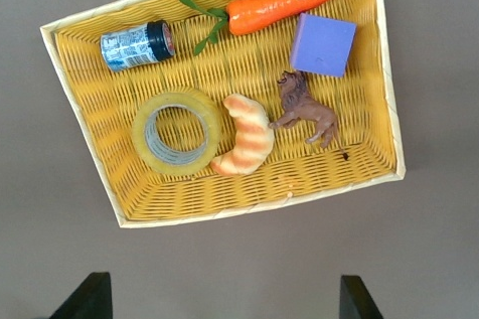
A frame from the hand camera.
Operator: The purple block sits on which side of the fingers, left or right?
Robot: Right!
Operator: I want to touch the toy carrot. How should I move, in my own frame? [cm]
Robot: Move the gripper 0.4cm to the right, 17.3cm up and 31.4cm forward.
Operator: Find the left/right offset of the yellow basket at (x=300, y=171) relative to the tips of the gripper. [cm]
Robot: 7.6cm to the right or so.
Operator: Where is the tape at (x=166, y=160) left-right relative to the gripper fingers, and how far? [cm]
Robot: 10.2cm to the left or so.
